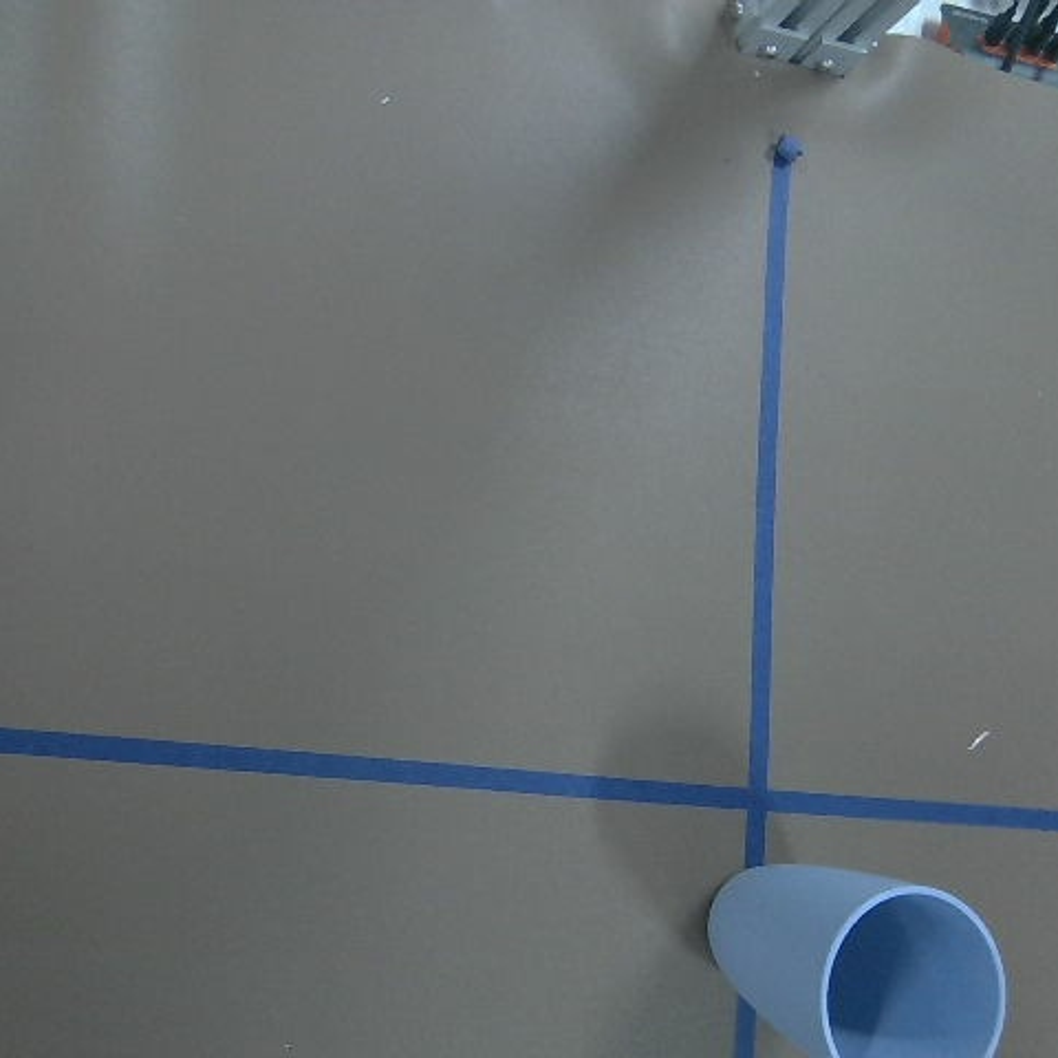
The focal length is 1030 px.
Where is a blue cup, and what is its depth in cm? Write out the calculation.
Position in the image: (858, 964)
Edge pixels: (717, 962), (1001, 962)
Size in pixels = 1001 - 717 = 284 px
Actual size ≈ 11.0 cm
Depth = focal length · actual size / size in pixels = 1030 · 11.0 / 284 = 39.9 cm
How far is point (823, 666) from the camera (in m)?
0.494
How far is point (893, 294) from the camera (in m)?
0.527
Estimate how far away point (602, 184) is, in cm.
49.9
